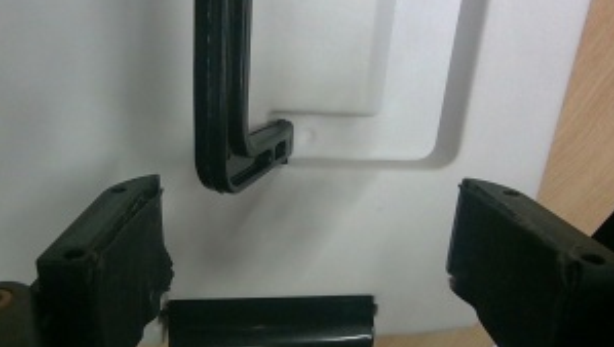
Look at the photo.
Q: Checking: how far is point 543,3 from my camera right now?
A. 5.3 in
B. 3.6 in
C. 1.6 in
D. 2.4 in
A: A. 5.3 in
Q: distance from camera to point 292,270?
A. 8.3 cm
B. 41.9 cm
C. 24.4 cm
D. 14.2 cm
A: D. 14.2 cm
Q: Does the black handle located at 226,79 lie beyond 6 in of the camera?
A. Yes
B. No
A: B. No
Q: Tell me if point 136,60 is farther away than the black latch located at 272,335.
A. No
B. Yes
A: A. No
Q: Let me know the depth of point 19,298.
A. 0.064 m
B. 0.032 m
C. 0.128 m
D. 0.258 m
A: A. 0.064 m
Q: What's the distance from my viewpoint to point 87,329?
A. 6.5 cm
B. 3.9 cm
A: A. 6.5 cm
